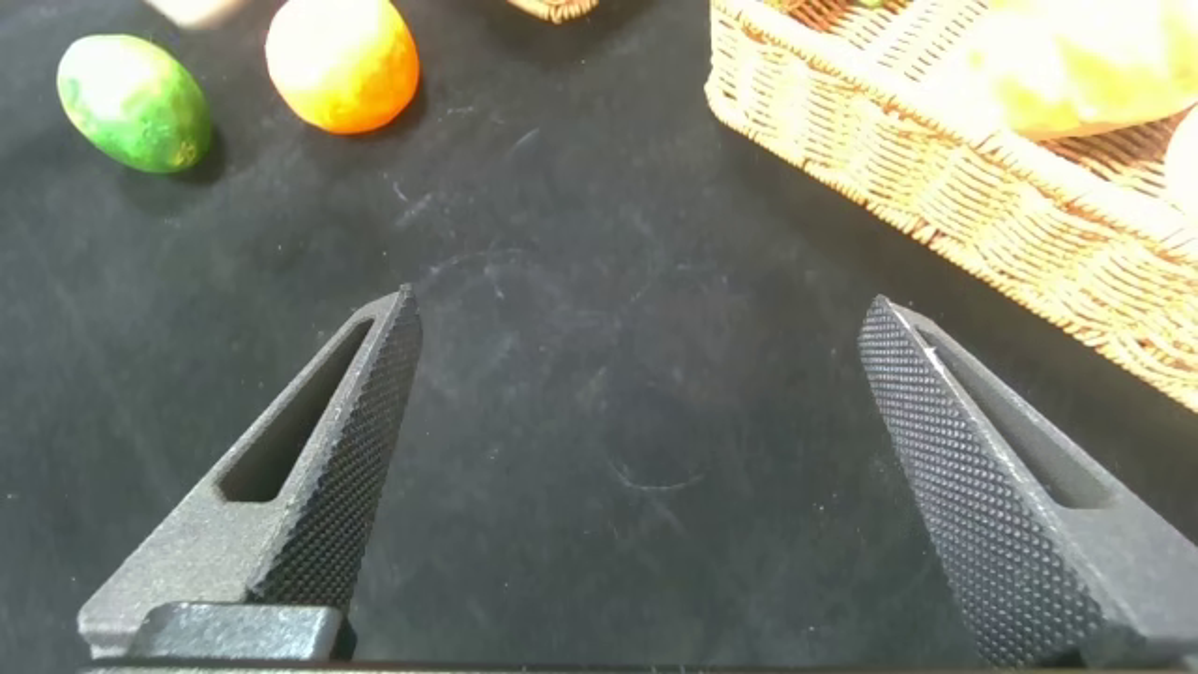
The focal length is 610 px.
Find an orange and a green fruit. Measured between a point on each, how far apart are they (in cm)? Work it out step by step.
Orange: pixel (343, 62), depth ≈ 29.3 cm
Green fruit: pixel (131, 94), depth ≈ 30.8 cm
Offset in the image plane ≈ 11.6 cm
Depth offset = 30.8 - 29.3 = 1.5 cm
Total distance = √(offset in the image plane² + depth offset²) = √(11.6² + 1.5²) = 11.7 cm
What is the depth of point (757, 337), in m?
0.250
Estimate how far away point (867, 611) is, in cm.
21.0
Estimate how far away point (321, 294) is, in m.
0.301
